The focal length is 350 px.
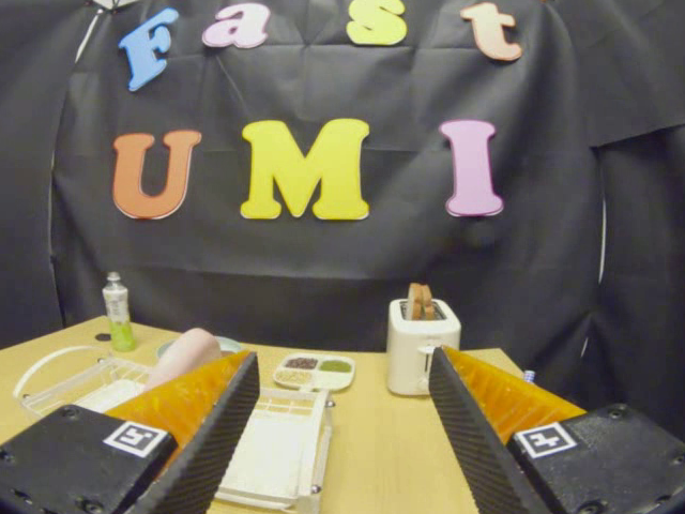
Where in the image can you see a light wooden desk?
[393, 479]

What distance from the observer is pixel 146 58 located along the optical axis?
2.633ft

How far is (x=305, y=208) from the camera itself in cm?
87.6

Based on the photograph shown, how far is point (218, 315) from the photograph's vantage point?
3.025 ft

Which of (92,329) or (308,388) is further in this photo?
(92,329)

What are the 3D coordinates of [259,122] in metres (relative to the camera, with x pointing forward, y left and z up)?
(0.842, 0.227, 0.408)

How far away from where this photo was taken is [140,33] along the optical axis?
0.783 meters

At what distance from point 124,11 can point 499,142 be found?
147.2 cm

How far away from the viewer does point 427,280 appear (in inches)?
35.31

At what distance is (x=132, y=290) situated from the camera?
0.921m

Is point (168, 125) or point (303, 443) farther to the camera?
point (168, 125)

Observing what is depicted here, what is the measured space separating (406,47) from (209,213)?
30.53 inches

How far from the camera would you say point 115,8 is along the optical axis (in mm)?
755

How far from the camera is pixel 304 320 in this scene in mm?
917

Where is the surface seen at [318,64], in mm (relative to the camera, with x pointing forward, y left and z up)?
(809, 70, 602)

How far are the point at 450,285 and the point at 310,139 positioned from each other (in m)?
0.578

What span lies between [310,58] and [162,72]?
0.483 metres
